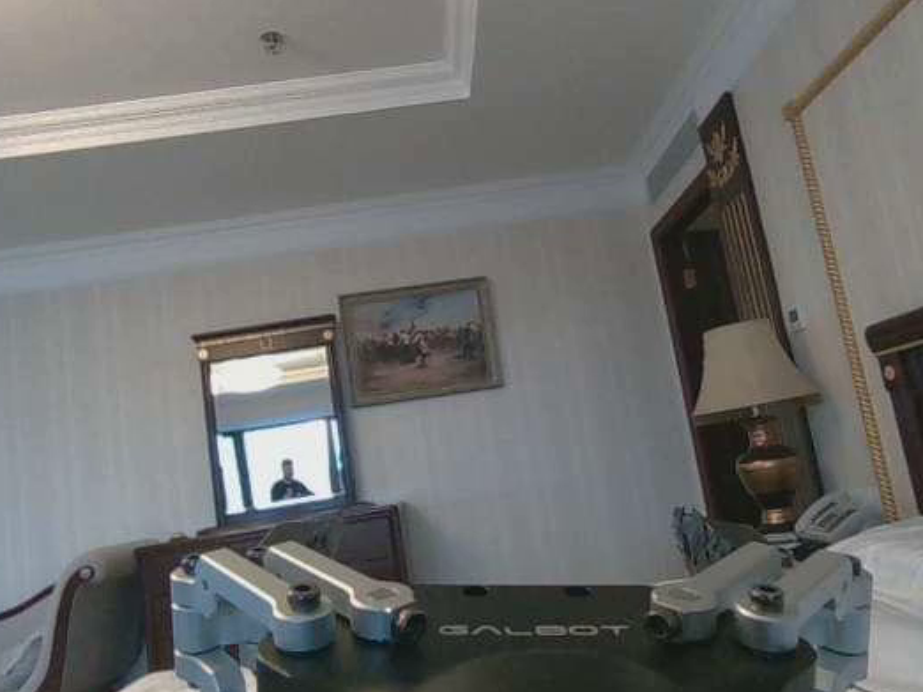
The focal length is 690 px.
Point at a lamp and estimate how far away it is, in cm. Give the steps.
Location: (750, 370)
Edge pixels: (744, 486), (767, 321)
Apparent span = sqrt((767 - 744)^2 + (486 - 321)^2) = 167 px
Actual span: about 57.9 cm
Distance from the camera = focal length * actual span / apparent span = 690 * 57.9 / 167 = 239.2 cm
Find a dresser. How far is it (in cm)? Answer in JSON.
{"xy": [365, 530], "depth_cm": 308.6}
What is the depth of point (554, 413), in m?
3.704
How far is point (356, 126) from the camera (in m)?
2.996
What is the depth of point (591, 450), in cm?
368.2
